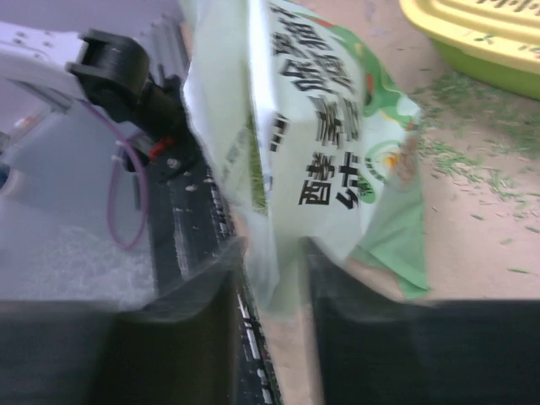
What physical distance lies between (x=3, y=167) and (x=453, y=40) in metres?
0.833

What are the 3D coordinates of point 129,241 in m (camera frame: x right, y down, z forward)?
(-0.201, 0.048, 0.454)

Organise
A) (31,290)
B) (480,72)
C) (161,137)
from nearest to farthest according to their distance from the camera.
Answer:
(480,72)
(161,137)
(31,290)

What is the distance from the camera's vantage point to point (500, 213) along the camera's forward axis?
0.261 meters

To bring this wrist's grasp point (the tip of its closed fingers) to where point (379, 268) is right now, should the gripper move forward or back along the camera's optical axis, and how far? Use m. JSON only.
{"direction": "forward", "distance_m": 0.141}

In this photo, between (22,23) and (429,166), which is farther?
(22,23)

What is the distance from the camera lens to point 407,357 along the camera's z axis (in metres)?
0.031

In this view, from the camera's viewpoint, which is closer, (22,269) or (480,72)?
(480,72)

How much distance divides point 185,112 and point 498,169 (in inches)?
16.10

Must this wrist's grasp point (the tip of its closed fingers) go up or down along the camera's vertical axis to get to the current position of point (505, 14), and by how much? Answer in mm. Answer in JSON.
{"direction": "up", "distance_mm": 145}

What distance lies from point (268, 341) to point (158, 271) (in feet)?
0.567

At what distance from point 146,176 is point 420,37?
39.8cm

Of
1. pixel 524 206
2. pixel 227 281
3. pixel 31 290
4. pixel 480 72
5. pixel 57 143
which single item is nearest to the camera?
pixel 227 281

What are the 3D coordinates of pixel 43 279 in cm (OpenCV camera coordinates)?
(-37.0, 11.6, 52.1)

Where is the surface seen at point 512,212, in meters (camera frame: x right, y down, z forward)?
(0.187, 0.004, 0.258)

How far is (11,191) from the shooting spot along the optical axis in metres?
0.695

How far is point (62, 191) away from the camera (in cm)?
59.7

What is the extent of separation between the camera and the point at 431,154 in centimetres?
30.6

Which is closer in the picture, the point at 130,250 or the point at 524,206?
the point at 524,206

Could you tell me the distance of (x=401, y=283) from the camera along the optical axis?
0.914ft

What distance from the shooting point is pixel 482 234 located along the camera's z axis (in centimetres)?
26.2

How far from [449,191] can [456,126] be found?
0.066 m

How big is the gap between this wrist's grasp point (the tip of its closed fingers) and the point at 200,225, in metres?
0.274

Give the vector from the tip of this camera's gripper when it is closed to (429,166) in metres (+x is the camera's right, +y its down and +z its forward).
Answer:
(0.142, -0.053, 0.154)

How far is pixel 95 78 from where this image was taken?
0.374 metres

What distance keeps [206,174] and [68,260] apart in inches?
10.62

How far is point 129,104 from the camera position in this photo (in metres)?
0.411
